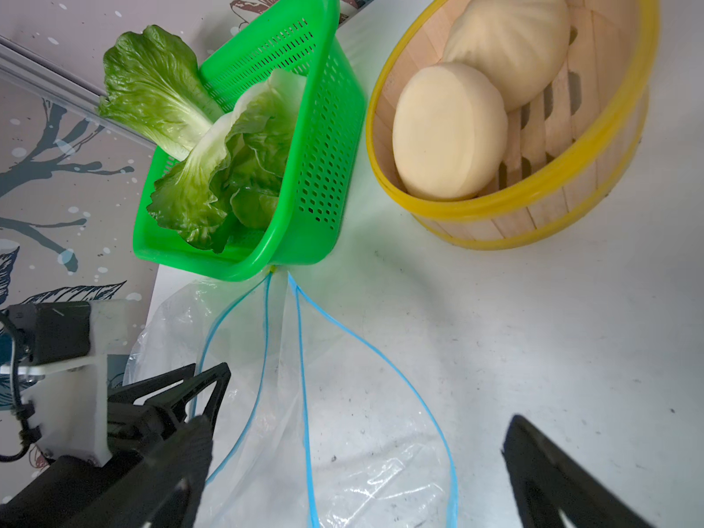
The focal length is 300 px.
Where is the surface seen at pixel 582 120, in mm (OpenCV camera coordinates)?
(133, -77, 168)

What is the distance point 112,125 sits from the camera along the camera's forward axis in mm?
649

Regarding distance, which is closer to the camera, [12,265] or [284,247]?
[284,247]

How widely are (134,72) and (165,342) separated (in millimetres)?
391

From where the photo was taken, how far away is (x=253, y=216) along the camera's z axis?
0.979 ft

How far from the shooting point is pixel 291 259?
11.00 inches

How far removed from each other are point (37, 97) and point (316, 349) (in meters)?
0.729

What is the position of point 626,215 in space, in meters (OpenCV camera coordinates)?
(0.159, -0.026, 0.169)

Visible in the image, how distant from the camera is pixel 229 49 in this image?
0.378 meters

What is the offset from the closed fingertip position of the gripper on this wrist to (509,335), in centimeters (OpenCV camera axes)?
(10.2, -0.6, 9.9)

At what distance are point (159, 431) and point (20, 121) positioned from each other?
0.687 metres

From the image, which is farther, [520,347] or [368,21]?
[368,21]

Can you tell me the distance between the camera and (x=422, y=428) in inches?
8.52

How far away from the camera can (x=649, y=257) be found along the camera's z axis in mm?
159

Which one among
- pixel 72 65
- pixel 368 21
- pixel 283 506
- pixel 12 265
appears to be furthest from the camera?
pixel 72 65

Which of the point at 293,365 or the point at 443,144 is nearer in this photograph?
the point at 443,144

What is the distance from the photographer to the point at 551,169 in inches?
5.45

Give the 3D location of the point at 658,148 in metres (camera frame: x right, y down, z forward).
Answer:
(0.175, -0.061, 0.166)

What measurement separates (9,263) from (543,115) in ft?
2.613

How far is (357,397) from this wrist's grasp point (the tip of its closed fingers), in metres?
0.172

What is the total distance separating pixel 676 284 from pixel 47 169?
0.875 meters

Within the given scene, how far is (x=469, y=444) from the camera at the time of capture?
0.641 feet

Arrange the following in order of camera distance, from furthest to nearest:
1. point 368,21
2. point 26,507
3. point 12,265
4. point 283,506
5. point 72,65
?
1. point 72,65
2. point 12,265
3. point 368,21
4. point 283,506
5. point 26,507

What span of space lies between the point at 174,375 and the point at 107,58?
0.361 meters

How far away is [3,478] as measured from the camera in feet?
1.619

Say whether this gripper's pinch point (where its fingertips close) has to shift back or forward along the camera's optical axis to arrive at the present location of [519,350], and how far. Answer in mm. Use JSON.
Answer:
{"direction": "forward", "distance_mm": 93}

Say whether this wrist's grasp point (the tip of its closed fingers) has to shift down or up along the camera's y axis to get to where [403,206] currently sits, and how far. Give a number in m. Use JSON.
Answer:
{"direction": "up", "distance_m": 0.085}
